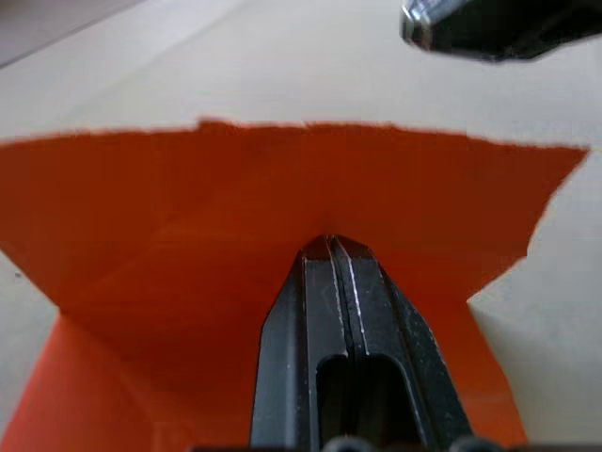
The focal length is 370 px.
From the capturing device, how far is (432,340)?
0.208ft

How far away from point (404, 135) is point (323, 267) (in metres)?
0.035

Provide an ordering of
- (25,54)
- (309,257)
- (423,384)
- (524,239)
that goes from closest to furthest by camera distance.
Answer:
(423,384) → (309,257) → (524,239) → (25,54)

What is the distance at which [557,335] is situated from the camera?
0.412ft

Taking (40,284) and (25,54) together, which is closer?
(40,284)

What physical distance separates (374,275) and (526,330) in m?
0.087

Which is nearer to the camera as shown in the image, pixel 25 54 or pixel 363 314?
pixel 363 314

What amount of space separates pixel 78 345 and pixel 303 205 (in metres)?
0.077

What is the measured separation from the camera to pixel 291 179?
8.6 centimetres

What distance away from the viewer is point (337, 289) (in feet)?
0.229

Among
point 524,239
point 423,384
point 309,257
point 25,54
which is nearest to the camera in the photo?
point 423,384

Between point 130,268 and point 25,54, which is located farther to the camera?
point 25,54

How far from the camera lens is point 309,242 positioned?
0.297 ft

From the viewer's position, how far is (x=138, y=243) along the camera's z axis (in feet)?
0.292

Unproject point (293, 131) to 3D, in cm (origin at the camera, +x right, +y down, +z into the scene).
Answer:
(-0.2, -2.0, 8.0)

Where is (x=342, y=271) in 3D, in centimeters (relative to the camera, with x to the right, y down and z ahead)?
(0.8, 0.9, 7.4)

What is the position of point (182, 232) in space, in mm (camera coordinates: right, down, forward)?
(-28, 2, 89)

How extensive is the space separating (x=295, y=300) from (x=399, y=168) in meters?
0.042

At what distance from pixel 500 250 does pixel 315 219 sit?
2.22 inches

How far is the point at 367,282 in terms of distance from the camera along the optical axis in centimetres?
7.1

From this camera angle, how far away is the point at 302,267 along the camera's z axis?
7.5 cm

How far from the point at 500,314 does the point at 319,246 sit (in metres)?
0.082

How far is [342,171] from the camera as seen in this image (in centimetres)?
8.5
